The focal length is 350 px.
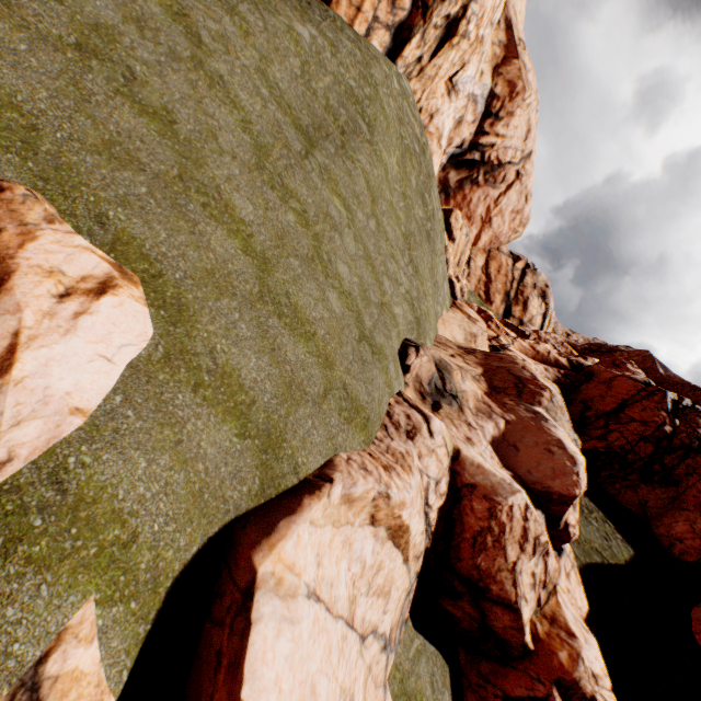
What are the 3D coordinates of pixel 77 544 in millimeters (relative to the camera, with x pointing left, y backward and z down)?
(3329, -4270, 2368)

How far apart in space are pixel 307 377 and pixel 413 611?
913cm

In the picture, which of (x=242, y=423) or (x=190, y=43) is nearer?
(x=242, y=423)

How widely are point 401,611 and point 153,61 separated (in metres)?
16.3

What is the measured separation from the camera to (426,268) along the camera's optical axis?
22.2m

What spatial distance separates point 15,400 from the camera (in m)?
4.23

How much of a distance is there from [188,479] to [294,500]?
2.14 metres

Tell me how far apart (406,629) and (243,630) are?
27.8ft

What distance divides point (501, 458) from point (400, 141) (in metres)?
19.2

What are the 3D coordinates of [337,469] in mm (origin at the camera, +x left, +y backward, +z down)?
(298, -8281, 2808)

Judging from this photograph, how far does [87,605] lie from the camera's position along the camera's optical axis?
4.18 m

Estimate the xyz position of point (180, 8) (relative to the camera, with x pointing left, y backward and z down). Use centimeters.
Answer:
(480, -988, -965)

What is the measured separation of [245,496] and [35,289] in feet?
15.1

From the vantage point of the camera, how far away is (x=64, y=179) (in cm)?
599

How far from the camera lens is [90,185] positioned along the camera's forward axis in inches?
247

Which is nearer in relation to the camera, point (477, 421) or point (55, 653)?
point (55, 653)

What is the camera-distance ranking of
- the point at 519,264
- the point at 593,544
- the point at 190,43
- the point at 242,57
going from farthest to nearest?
the point at 519,264, the point at 593,544, the point at 242,57, the point at 190,43

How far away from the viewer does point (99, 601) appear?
429 centimetres

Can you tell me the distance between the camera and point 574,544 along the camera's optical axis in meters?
21.1

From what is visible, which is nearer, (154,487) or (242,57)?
(154,487)

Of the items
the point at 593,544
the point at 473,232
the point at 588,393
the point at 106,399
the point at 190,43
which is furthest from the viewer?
the point at 473,232

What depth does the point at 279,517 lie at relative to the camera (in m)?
6.45

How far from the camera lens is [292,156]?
1205 cm
